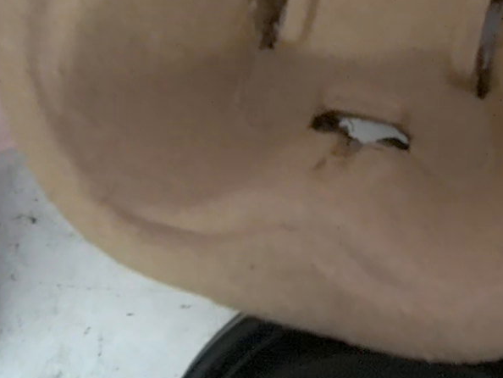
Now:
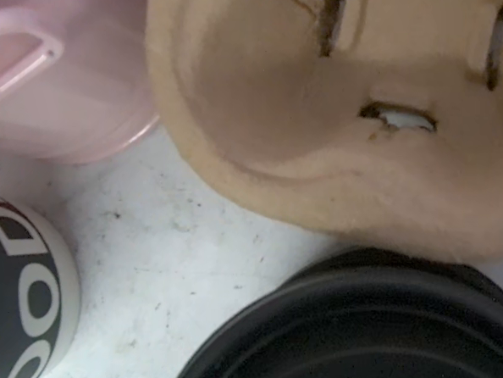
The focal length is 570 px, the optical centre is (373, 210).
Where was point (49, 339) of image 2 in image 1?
out of view
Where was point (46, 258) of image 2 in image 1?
out of view
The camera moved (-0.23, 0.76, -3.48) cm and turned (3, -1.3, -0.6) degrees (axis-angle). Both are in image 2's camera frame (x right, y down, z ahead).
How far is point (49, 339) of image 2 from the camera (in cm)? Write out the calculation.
In image 1: out of view, so can't triangulate
Depth by eye ≈ 17.2 cm
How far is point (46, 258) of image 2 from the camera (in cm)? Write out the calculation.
In image 1: out of view, so can't triangulate
Depth by eye ≈ 17.3 cm
